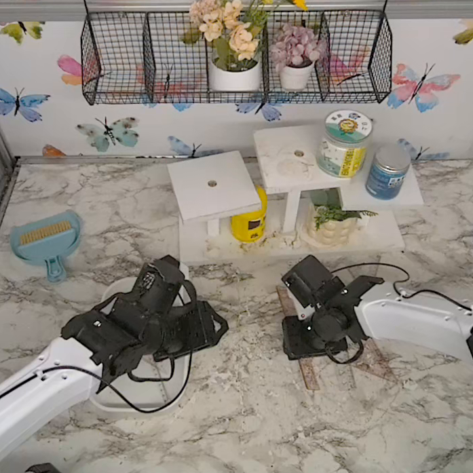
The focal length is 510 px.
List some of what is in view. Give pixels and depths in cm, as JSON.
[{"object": "white pot beige flowers", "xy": [229, 71], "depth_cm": 92.3}, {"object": "teal dustpan brush", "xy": [47, 239], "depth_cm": 107.1}, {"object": "yellow can", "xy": [248, 227], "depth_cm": 102.1}, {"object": "white tiered display stand", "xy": [282, 206], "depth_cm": 103.0}, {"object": "cream bubble plant pot", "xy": [332, 226], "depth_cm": 100.2}, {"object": "blue lidded jar", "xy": [389, 164], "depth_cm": 89.4}]
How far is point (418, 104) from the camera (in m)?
1.164
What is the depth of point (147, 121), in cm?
118.0
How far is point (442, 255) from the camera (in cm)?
106.8
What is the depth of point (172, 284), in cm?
64.3
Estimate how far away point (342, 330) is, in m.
0.683
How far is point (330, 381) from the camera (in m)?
0.897
